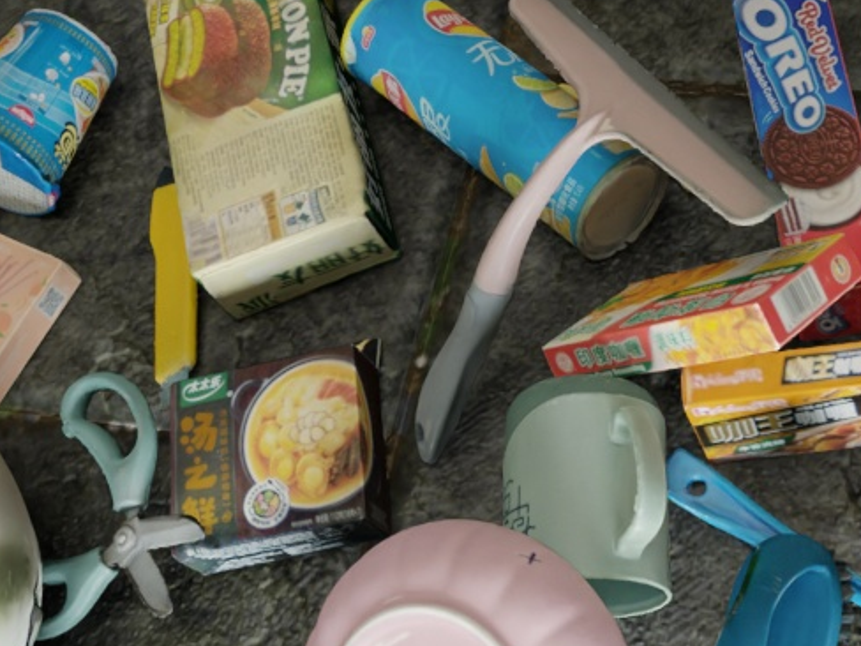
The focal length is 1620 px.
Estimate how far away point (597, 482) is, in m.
0.753
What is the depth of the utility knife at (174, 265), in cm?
99.2
